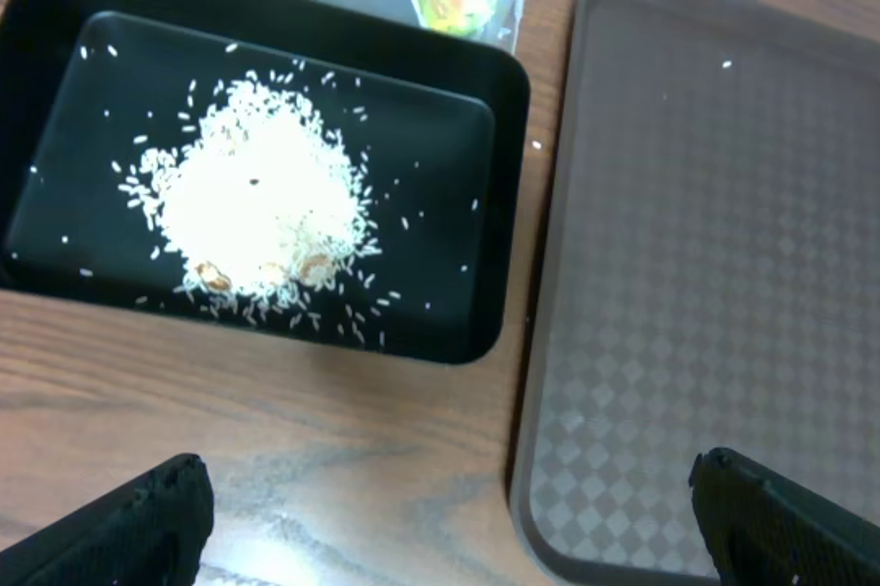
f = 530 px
Report the depth value at the black tray at column 33, row 228. I need it in cm.
27.6
For alignment with the black tray at column 33, row 228, is a rightward move of the end effector required? Yes or no?
No.
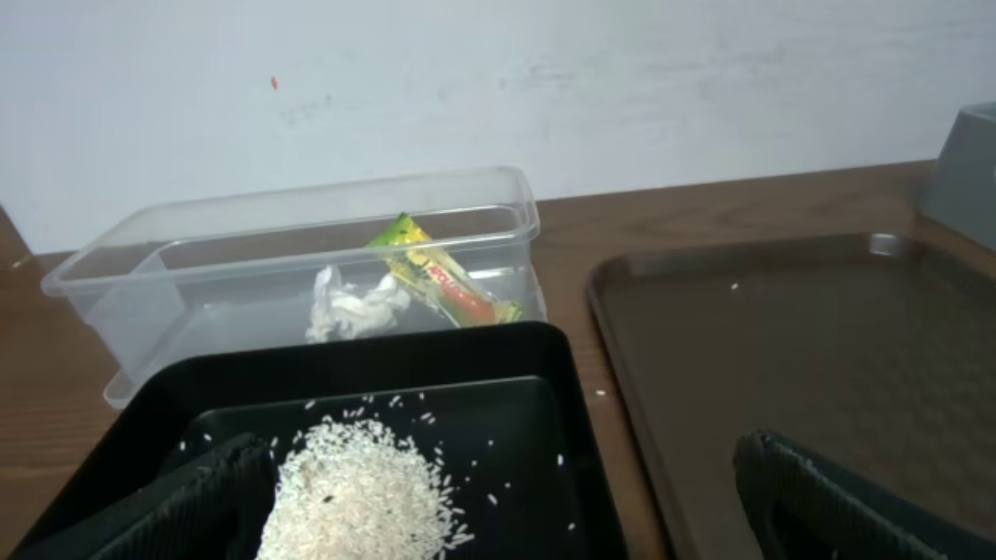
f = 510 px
Report the depth value at the black tray at column 492, row 374. I need it in cm.
34.9
For alignment with the brown tray at column 817, row 339, is a rightward move of the end effector required? Yes or no?
Yes.
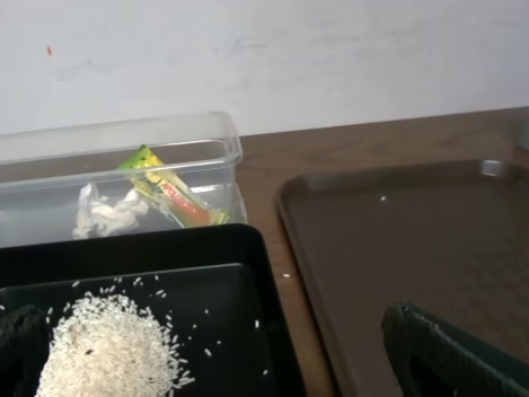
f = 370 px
Report the depth value at the brown tray at column 442, row 237. I need it in cm.
35.8
For alignment with the brown tray at column 442, row 237, is a rightward move of the end effector required? Yes or no?
Yes.
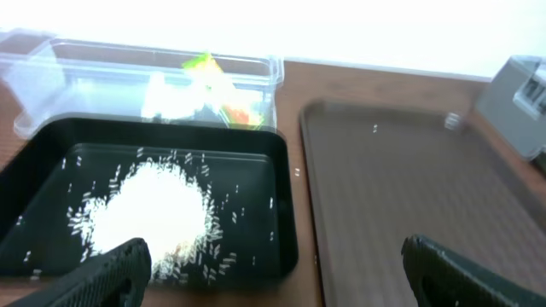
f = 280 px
Report the depth value at the brown tray at column 412, row 178. I need it in cm.
37.0
For alignment with the brown tray at column 412, row 178, is a rightward move of the end effector required? Yes or no?
Yes.
